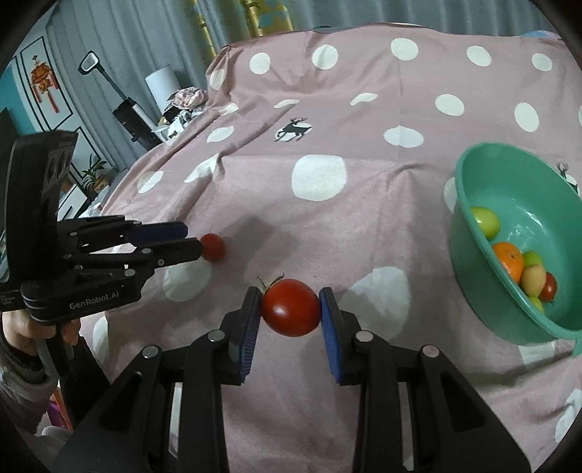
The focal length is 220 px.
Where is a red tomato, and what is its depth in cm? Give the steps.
Location: (290, 307)
Edge pixels: (289, 278), (292, 337)
Span in the image = sqrt((292 - 289)^2 + (337 - 278)^2) = 59 px
True span ≈ 3.0 cm
Distance = focal length * true span / span in the image = 220 * 3.0 / 59 = 11.2 cm
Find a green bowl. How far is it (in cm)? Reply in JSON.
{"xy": [473, 233], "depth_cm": 10.6}
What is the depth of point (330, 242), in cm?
21.1
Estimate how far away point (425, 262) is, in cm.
15.6
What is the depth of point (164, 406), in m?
0.046
